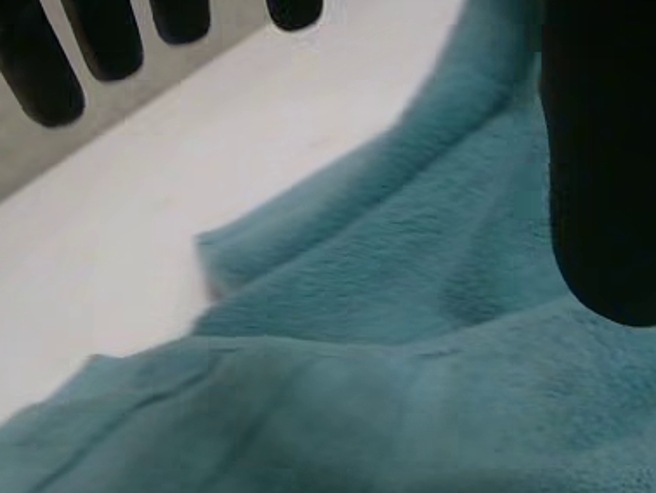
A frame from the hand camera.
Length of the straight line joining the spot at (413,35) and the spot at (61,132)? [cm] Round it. ~36 centimetres
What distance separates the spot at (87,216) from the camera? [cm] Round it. ~53 centimetres
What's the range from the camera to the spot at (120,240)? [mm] ~478 millimetres
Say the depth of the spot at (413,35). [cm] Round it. ~64 centimetres
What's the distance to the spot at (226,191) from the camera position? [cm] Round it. ~49 centimetres
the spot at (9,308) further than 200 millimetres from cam Yes
